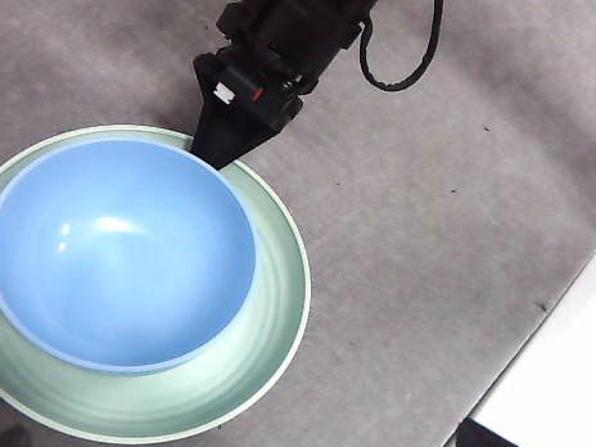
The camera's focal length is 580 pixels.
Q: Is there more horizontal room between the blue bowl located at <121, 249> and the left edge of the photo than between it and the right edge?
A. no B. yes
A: A.
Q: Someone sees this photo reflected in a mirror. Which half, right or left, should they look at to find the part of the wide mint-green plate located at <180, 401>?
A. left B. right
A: B.
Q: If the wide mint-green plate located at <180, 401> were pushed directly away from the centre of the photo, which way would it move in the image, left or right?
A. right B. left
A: B.
